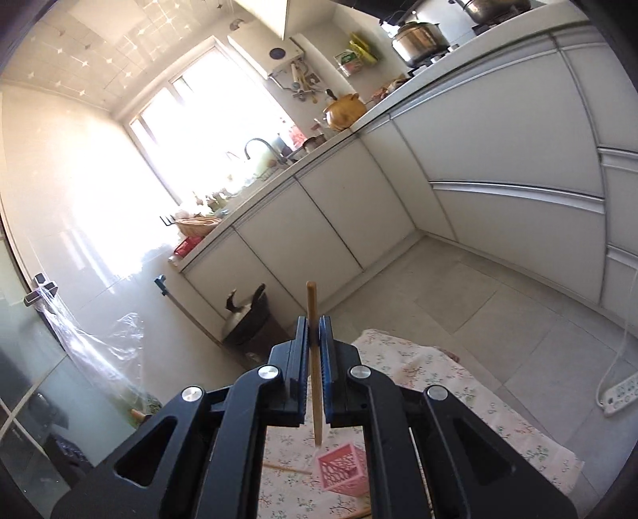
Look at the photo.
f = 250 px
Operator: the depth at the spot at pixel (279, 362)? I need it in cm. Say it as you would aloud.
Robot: Nine centimetres
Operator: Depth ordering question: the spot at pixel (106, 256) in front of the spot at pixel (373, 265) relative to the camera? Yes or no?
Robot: Yes
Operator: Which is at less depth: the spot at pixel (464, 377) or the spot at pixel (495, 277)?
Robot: The spot at pixel (464, 377)
